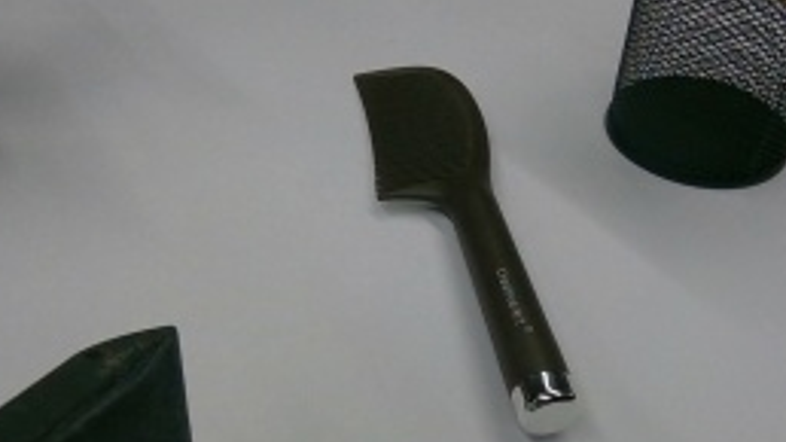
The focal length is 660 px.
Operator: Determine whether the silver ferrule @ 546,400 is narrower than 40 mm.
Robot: Yes.
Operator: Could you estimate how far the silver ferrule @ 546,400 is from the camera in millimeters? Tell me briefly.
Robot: It's 181 mm away.
